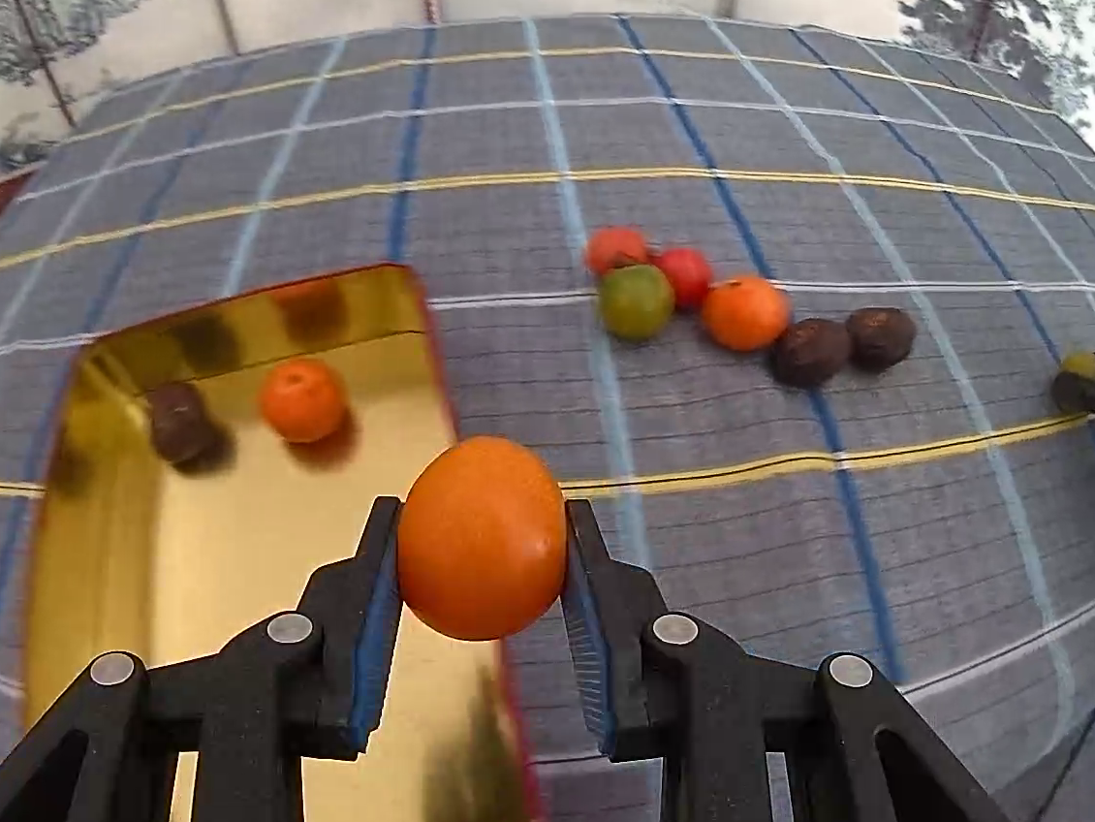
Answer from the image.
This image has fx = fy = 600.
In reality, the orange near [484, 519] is 0.03 meters wide.
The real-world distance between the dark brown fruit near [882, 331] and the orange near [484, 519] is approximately 0.25 meters.
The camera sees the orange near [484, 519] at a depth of 0.10 meters.
